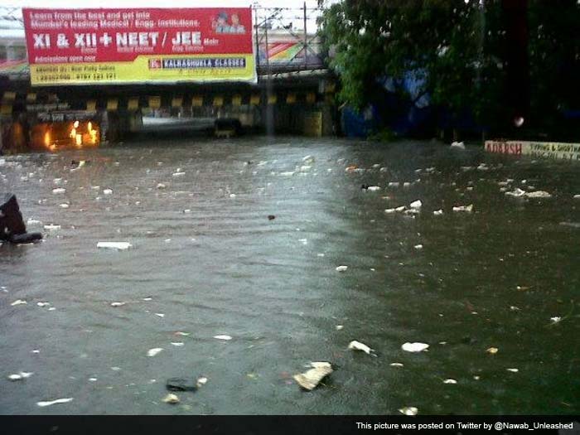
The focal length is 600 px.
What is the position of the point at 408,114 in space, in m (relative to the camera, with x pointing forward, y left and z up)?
(25.22, -4.93, 4.29)

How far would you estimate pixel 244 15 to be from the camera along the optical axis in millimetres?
25344

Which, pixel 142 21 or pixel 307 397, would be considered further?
pixel 142 21

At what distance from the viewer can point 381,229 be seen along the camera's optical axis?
7258 mm

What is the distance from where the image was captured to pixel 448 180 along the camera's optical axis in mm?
11688

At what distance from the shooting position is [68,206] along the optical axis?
972 cm

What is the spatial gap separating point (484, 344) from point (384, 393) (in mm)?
948

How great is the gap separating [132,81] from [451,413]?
24345 mm

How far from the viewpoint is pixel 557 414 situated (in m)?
2.93

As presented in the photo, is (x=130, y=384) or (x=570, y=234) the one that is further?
(x=570, y=234)

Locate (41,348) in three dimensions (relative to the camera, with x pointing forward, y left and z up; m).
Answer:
(3.87, 1.60, -0.84)

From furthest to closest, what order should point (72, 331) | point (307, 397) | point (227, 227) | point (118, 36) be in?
point (118, 36) → point (227, 227) → point (72, 331) → point (307, 397)

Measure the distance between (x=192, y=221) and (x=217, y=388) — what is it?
5057 millimetres

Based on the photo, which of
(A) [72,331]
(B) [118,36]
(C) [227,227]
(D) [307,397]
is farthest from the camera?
(B) [118,36]

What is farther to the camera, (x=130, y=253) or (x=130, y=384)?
(x=130, y=253)

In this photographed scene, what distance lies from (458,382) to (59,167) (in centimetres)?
1586

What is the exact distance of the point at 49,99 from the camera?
28766 mm

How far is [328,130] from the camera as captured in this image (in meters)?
30.8

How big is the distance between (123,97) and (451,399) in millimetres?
28591

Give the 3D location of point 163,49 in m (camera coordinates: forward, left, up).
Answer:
(25.03, 5.24, 6.98)

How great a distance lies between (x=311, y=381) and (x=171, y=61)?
77.4 feet

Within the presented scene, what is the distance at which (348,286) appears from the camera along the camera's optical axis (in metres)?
5.04

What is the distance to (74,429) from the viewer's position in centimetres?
289
